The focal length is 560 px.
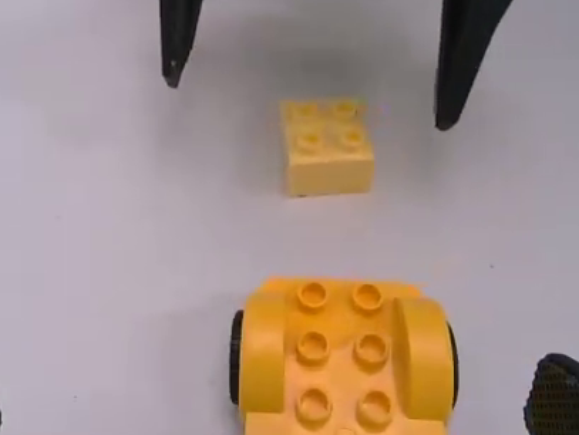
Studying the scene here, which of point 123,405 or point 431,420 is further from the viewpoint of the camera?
point 123,405

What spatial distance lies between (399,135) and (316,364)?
0.122 metres

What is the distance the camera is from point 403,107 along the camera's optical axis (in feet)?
0.828

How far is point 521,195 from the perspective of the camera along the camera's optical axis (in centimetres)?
22.2

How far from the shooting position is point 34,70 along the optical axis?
26.5 cm

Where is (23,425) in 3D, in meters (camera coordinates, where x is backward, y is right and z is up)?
(-0.162, -0.078, -0.061)

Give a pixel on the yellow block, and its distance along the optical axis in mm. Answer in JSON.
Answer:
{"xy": [329, 149], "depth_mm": 207}

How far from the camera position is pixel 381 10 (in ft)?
0.991

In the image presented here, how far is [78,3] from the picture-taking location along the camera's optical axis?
0.303 m

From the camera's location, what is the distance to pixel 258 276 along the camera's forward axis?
0.642ft

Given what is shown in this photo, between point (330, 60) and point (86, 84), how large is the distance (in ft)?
0.393

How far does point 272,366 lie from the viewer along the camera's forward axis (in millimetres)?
145

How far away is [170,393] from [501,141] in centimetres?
16.9

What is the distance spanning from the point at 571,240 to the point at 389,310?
88 mm

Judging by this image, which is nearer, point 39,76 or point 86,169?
point 86,169

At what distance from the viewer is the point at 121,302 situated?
0.188m

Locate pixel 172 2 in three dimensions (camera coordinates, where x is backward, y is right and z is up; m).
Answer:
(-0.177, -0.038, 0.071)

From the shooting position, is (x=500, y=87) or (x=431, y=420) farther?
(x=500, y=87)
